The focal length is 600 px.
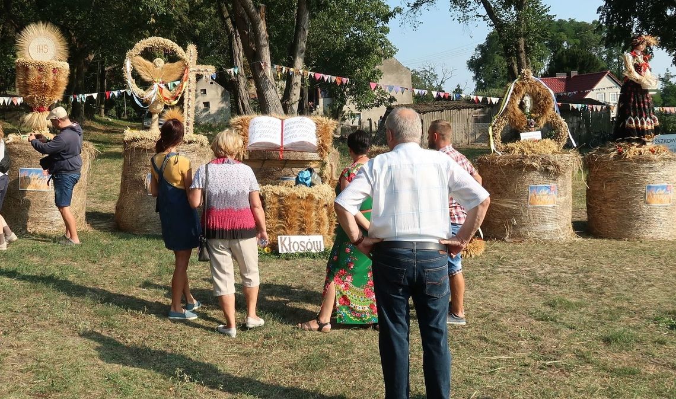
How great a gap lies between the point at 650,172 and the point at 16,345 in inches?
305

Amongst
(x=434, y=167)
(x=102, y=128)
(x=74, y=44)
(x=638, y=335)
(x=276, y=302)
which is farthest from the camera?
(x=102, y=128)

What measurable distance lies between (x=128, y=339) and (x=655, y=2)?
2469 cm

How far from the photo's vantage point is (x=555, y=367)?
408cm

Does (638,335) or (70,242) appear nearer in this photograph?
(638,335)

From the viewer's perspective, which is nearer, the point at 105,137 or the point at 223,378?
the point at 223,378

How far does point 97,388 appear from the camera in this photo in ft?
12.0

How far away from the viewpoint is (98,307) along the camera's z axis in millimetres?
5227

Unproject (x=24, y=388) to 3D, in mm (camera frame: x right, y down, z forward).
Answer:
(-1885, 1132, 3592)

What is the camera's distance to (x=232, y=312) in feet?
15.3

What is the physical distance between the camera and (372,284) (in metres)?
4.87

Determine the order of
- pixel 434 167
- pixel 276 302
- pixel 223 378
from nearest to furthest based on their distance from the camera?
pixel 434 167, pixel 223 378, pixel 276 302

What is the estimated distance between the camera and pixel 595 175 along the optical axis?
8555mm

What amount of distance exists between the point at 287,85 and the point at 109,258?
382 inches

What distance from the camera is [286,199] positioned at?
748 centimetres

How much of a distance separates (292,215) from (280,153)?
147 cm

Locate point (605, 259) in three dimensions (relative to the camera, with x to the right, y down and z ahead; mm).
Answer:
(3227, 731, 7227)

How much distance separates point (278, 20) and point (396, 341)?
901 inches

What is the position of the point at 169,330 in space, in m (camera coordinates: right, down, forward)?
(-1.34, 1.05, 4.79)

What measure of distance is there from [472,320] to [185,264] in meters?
2.45

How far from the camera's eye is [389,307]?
10.1 ft

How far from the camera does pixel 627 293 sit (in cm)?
584

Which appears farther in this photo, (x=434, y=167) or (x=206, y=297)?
(x=206, y=297)
